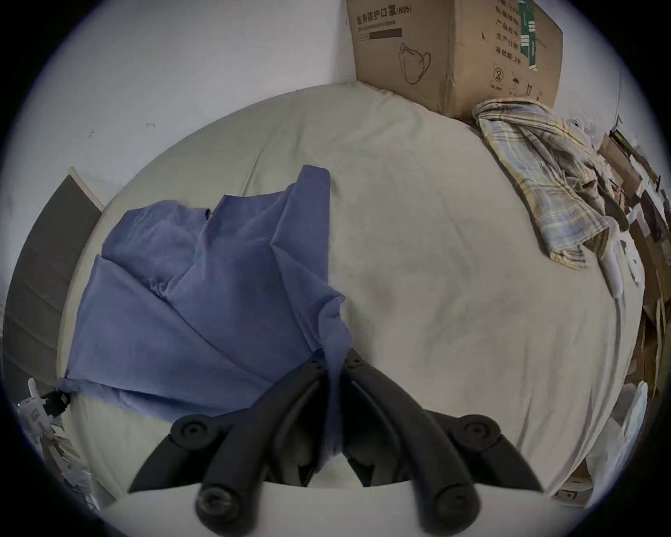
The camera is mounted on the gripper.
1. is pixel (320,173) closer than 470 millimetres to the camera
Yes.
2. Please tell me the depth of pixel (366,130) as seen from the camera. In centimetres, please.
26.6 centimetres.
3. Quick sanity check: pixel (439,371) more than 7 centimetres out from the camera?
Yes.
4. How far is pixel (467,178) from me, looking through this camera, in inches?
7.3 inches.
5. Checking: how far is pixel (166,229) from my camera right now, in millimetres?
201 millimetres.
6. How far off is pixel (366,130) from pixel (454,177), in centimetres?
16.4 centimetres.
